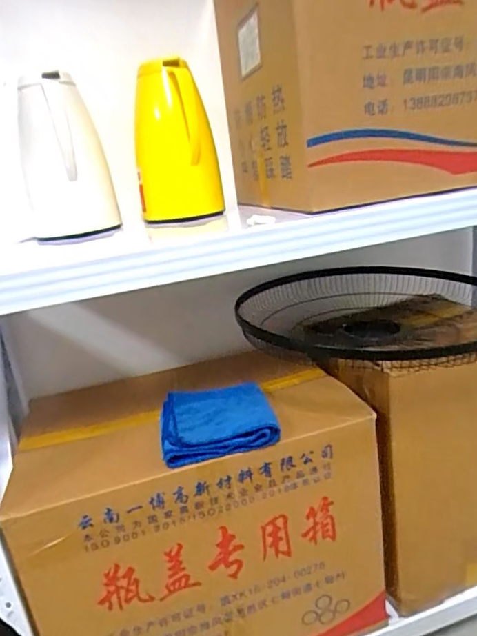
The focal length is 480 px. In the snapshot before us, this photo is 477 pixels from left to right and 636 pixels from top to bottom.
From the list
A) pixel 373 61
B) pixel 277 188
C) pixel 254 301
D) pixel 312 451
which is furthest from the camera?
pixel 254 301

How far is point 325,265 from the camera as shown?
3.547 feet

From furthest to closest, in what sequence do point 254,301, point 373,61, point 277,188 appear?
point 254,301
point 277,188
point 373,61

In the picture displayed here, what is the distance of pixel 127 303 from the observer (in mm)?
1065

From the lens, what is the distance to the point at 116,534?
71.3 cm

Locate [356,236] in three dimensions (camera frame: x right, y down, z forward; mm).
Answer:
(166, -115, 682)

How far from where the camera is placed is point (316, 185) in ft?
2.401

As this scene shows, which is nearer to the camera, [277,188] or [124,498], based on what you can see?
[124,498]

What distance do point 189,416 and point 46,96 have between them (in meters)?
0.584

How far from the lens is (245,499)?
760 millimetres

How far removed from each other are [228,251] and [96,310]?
0.516m

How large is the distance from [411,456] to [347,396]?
17.5 cm

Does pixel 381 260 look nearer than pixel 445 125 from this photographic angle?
No

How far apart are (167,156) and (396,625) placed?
996mm

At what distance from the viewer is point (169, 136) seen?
87.2 centimetres

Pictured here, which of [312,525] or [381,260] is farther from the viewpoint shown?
[381,260]

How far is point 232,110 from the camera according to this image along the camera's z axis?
959mm

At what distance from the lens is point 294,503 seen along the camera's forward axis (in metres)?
0.789

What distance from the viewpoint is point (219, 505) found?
2.466 feet

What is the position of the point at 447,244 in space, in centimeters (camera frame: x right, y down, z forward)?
(44.0, -15.4, 102.0)

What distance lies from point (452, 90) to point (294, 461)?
59.2 cm

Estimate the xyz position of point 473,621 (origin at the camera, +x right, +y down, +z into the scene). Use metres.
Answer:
(0.514, 0.665, 1.061)

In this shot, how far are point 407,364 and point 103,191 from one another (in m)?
0.584
